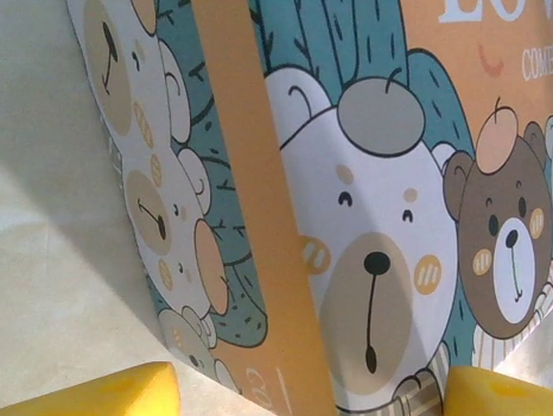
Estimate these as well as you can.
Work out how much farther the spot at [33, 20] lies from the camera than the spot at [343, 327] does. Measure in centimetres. ~3.9 cm
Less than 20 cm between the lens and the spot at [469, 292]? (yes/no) Yes
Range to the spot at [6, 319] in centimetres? ~11.0 cm
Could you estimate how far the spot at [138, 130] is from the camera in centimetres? ~10.1 cm
